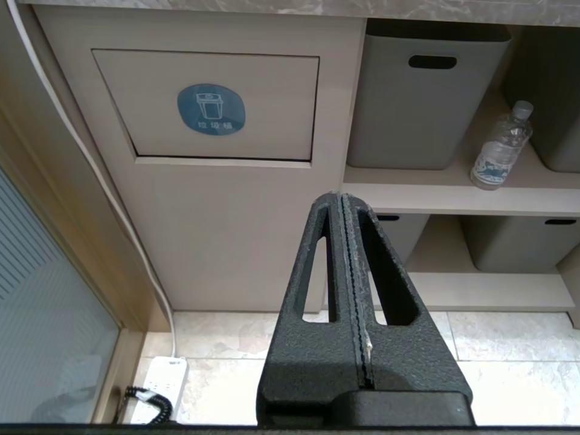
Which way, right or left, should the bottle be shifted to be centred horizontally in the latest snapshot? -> left
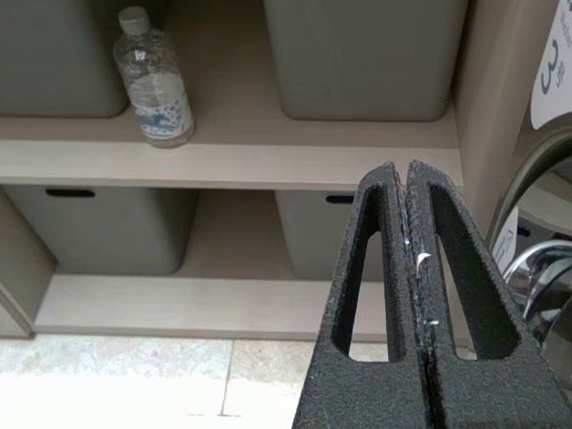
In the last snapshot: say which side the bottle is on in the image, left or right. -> left
